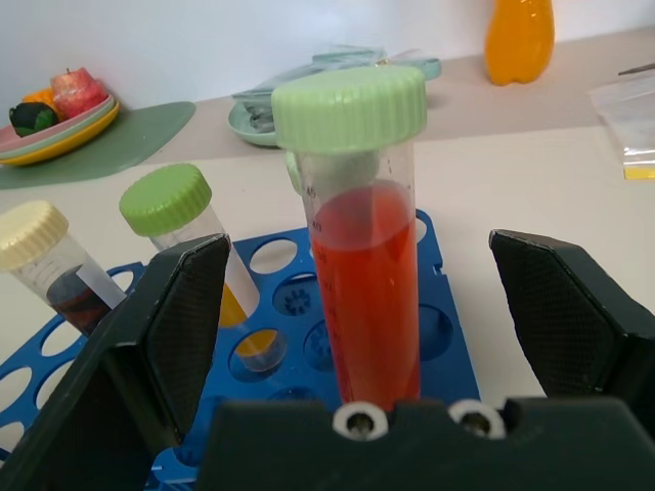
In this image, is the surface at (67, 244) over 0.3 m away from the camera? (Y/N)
N
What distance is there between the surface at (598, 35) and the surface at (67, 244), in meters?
0.541
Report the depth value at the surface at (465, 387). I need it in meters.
0.137
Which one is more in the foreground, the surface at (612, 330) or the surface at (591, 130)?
surface at (612, 330)
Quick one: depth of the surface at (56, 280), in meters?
0.173
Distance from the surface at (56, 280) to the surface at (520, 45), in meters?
0.427
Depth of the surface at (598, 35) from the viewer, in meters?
0.441
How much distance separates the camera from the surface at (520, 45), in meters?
0.388
